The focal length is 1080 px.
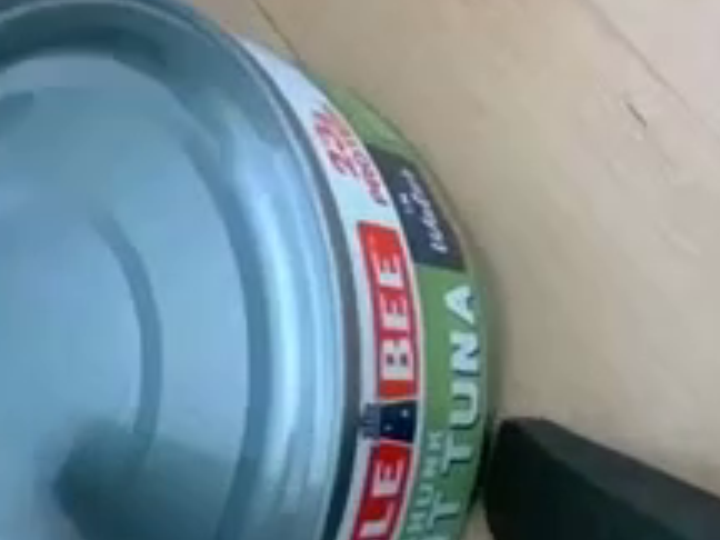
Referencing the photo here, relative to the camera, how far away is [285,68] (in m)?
0.100

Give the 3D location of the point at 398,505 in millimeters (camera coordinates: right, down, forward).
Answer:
(3, 20, 96)

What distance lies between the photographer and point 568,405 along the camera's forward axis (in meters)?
0.105

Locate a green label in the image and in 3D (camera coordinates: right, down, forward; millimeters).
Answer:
[441, 411], at (7, 13, 100)

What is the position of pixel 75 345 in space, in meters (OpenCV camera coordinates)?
(-0.029, 0.008, 0.105)

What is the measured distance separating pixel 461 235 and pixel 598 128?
16 millimetres

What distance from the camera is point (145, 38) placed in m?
0.102

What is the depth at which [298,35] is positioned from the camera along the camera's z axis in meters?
0.123

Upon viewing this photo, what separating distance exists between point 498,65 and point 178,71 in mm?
32

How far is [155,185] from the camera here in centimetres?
10.0

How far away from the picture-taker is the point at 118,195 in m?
0.103

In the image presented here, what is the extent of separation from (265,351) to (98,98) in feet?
0.109

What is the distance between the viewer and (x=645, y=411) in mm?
102

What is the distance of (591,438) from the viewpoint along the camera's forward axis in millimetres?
106

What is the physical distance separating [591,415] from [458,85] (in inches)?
1.37
